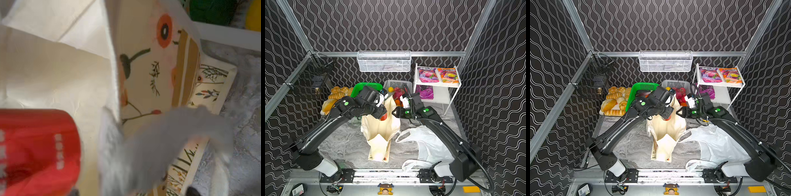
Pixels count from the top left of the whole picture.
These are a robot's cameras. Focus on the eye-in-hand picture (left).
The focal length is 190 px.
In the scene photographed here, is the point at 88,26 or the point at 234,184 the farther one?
the point at 234,184

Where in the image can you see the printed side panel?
[164, 90]

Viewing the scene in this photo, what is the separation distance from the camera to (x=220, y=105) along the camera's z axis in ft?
0.967

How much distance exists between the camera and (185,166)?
12.44 inches

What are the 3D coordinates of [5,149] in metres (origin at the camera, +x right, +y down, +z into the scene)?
(-0.069, 0.027, 0.107)

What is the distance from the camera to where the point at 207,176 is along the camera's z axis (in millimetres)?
297

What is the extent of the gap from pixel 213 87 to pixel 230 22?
0.316ft

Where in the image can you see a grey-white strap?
(153, 150)

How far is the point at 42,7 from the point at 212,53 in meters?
0.284

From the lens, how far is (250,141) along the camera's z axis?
268 mm

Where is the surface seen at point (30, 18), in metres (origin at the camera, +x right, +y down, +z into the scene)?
(-0.051, -0.038, 0.096)

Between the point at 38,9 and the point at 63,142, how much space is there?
0.257 feet

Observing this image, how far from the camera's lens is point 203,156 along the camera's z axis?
0.303 metres

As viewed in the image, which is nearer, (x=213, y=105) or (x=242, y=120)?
(x=242, y=120)

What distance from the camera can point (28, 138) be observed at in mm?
117

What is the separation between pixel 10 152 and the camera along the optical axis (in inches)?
4.28

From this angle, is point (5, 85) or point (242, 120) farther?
point (242, 120)

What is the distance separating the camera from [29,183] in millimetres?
113
